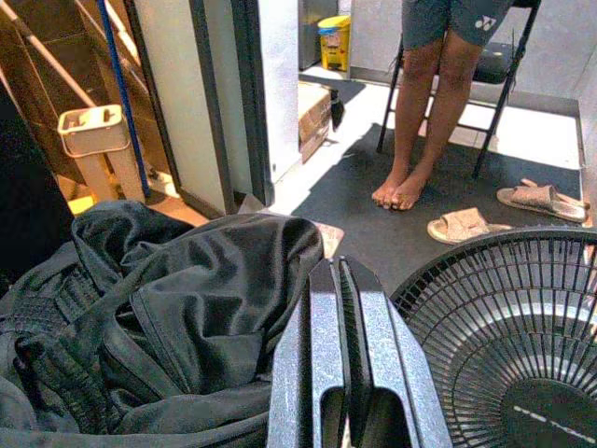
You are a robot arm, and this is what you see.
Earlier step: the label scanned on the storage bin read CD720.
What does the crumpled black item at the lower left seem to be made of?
Fabric
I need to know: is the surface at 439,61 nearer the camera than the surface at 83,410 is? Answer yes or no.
no
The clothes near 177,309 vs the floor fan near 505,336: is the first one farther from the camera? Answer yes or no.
no
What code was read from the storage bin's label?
CD720
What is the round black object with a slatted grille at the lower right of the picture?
A fan
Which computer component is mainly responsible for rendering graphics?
The GPU (graphics processing unit)
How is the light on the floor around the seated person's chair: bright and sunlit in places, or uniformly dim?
Bright and sunlit in places
